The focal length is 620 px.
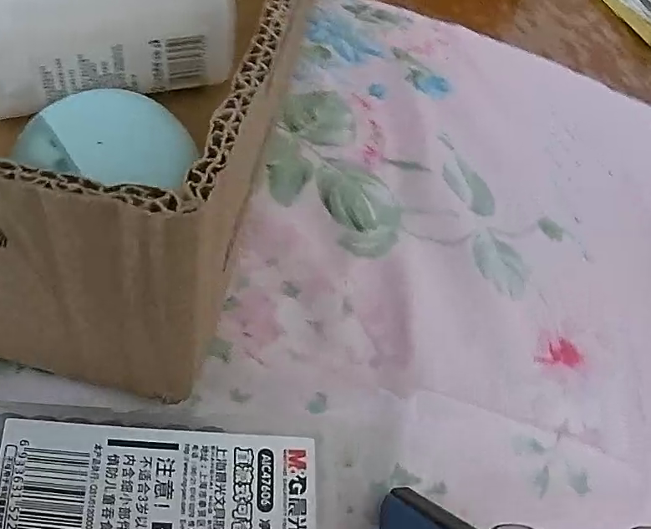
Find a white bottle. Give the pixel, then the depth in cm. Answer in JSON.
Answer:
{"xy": [94, 24], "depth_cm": 16.3}

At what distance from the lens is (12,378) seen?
0.15 metres

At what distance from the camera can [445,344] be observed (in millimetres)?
185

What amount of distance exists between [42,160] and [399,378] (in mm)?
116

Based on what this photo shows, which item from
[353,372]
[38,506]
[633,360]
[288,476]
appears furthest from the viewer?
[633,360]

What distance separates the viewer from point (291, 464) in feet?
0.50

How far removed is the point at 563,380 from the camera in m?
0.19

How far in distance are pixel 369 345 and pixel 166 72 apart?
10.3 cm

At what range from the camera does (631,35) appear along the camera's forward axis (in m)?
0.38

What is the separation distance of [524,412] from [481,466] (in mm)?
24

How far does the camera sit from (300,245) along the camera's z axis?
0.20m

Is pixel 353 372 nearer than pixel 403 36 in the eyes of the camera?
Yes

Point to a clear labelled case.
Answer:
(156,526)

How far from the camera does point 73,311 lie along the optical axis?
118 millimetres

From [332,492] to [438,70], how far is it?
20.0cm

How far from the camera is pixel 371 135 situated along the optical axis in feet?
0.78

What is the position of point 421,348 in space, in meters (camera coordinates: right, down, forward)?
(0.029, 0.024, 0.183)

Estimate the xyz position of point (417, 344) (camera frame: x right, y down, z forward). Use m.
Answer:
(0.028, 0.023, 0.183)

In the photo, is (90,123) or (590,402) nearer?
(90,123)
